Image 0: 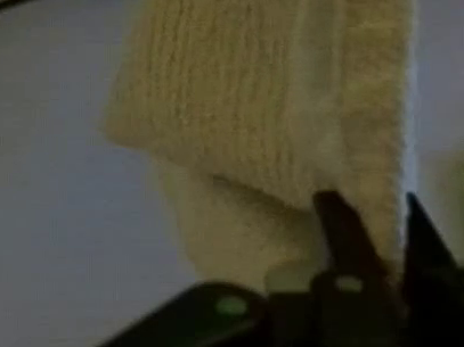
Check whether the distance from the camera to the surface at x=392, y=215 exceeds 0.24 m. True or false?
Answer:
false
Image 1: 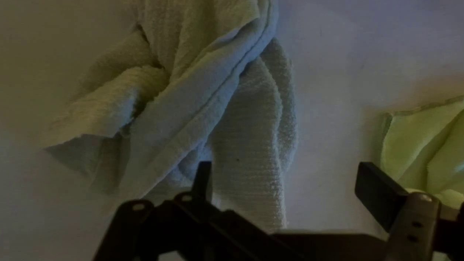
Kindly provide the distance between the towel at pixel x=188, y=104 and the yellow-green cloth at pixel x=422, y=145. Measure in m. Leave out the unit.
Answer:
0.23
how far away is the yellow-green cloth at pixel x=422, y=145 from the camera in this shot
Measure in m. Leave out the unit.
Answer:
0.26
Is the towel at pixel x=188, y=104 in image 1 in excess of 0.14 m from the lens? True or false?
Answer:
true
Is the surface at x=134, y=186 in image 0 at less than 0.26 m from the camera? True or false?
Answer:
false
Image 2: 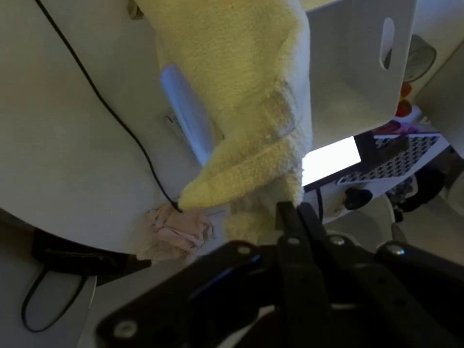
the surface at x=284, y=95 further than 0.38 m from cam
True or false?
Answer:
false
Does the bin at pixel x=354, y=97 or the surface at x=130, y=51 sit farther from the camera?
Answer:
bin at pixel x=354, y=97
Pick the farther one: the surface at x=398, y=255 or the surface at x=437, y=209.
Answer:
surface at x=437, y=209
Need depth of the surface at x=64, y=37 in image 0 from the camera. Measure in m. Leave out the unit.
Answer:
0.53
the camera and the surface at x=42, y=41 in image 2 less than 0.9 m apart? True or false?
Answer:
true
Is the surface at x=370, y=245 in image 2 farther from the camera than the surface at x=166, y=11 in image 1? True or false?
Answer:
true
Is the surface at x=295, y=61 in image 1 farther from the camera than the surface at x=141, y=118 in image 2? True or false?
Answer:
false
